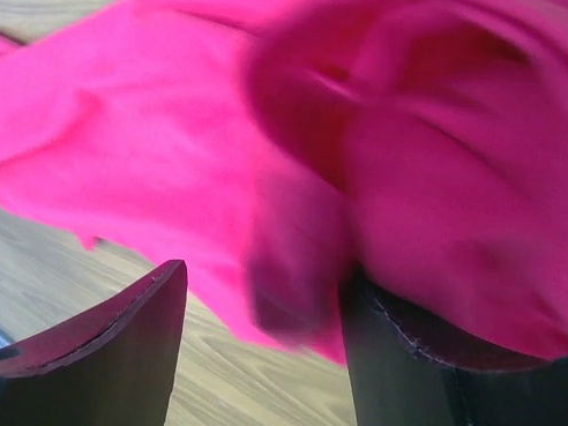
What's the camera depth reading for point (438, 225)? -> 0.134 metres
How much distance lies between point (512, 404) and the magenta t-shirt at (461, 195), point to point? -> 0.094 metres
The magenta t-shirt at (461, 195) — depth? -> 0.132 metres
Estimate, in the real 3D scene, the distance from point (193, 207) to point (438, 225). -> 0.110 metres
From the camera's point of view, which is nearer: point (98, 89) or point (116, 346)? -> point (116, 346)
